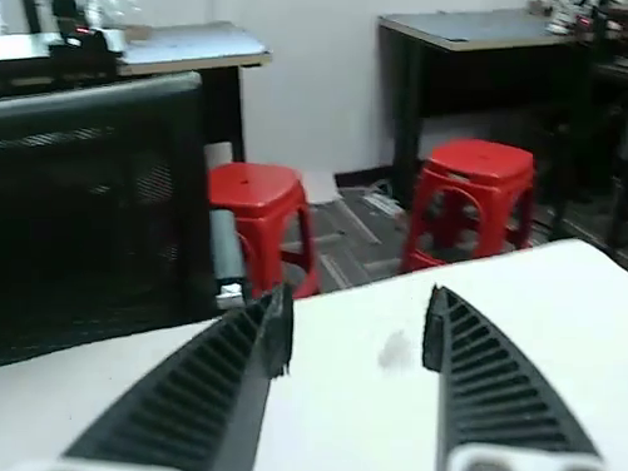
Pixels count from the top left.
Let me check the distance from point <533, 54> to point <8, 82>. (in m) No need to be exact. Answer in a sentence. The segment joining point <533, 54> and point <8, 82> has a length of 1.9 meters.
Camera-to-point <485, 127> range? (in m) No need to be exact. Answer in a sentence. From where the picture was taken, point <485, 127> is about 2.4 meters away.
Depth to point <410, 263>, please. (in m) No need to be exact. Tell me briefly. The camera is separated from point <410, 263> by 1.7 meters.
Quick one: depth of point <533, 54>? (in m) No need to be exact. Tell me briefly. Point <533, 54> sits 2.2 meters from the camera.
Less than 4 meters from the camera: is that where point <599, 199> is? Yep.
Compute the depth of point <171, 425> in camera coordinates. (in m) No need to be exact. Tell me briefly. The camera's distance to point <171, 425> comes out to 0.1 meters.
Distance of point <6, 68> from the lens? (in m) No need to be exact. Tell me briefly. Point <6, 68> appears at a camera distance of 1.0 meters.
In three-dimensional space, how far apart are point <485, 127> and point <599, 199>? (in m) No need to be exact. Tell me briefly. Between point <485, 127> and point <599, 199>, the distance is 0.6 meters.
